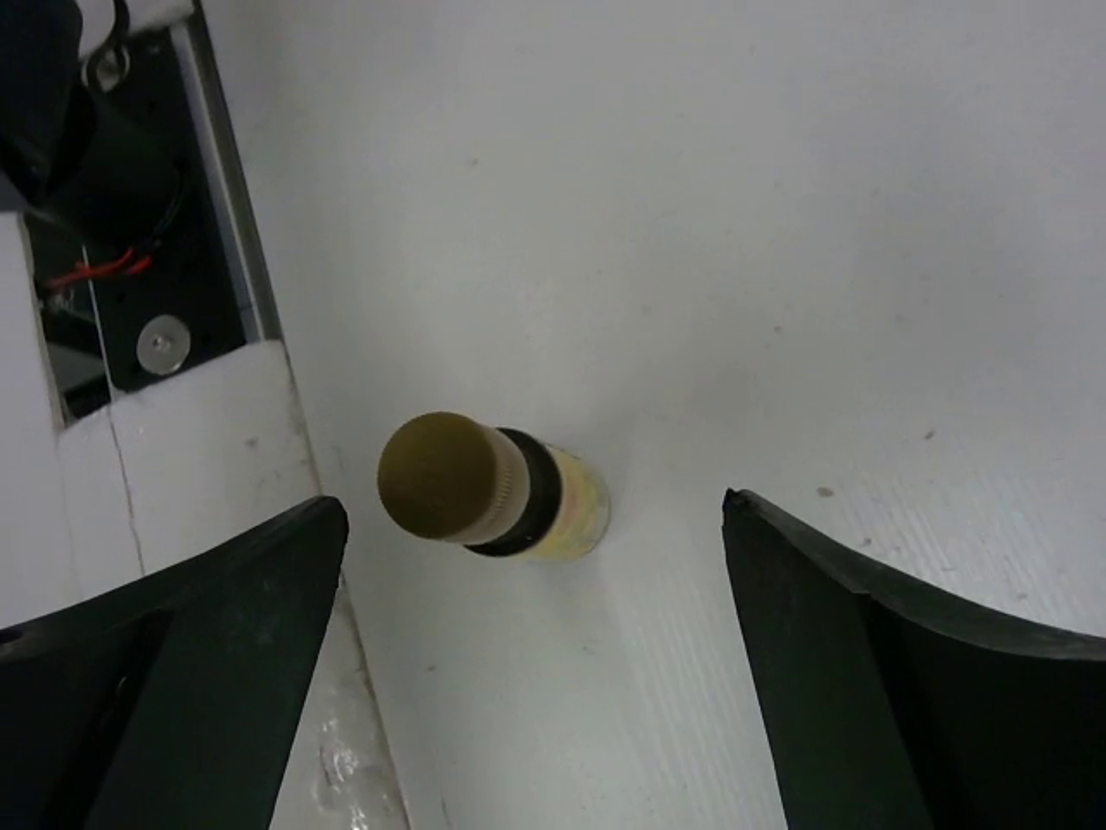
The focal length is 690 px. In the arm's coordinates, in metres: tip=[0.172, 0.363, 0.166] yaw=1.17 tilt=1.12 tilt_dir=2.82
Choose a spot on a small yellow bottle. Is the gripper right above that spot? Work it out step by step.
Small yellow bottle: pixel (493, 491)
Spot straight below the gripper: (582, 534)
Offset right in the image ≈ -0.008 m
Offset up in the image ≈ 0.004 m
Image right, in the arm's axes = (cos(yaw), sin(yaw)) = (cos(1.17), sin(1.17)) = (0.390, 0.921)
Image up, in the arm's axes = (-sin(yaw), cos(yaw)) = (-0.921, 0.390)
Move = offset right × image right + offset up × image up = -0.008 × (0.390, 0.921) + 0.004 × (-0.921, 0.390) = (-0.007, -0.006) m
Goal = tip + move = (0.172, 0.363) + (-0.007, -0.006) = (0.165, 0.357) m
Length of the move = √((-0.007)² + (-0.006)²) = 0.009 m
Lined up (within 0.02 m)? 0.009 < 0.02, so yes
